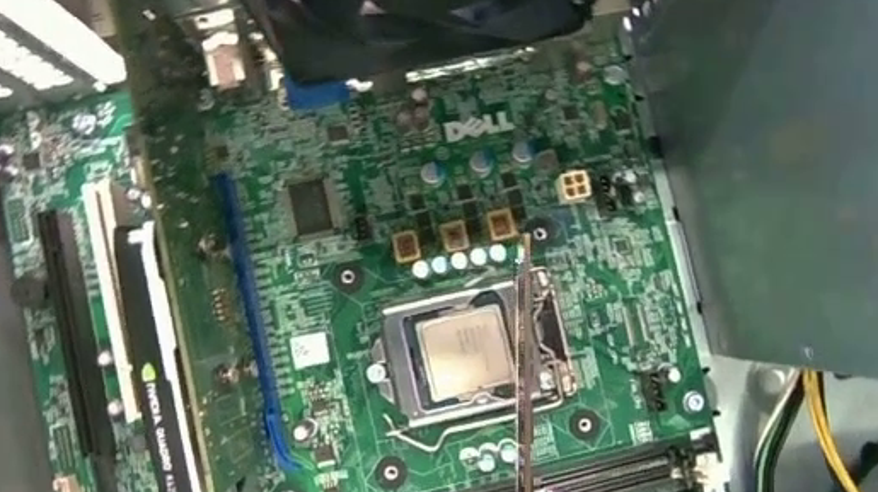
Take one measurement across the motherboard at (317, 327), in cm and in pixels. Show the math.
Real size ≈ 24.5 cm
Opposite edges: (33, 367), (678, 278)
Size in the image = sqrt((678 - 33)^2 + (367 - 278)^2) = 651 px
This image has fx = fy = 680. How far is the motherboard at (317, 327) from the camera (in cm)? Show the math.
Depth = focal length * real size / size in the image = 680 * 24.5 / 651 = 25.6 cm
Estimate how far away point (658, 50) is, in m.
0.26
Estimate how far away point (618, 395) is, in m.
0.26
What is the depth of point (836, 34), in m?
0.15
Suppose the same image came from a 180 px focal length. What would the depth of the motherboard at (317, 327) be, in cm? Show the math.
Depth = focal length * real size / size in the image = 180 * 24.5 / 651 = 6.8 cm
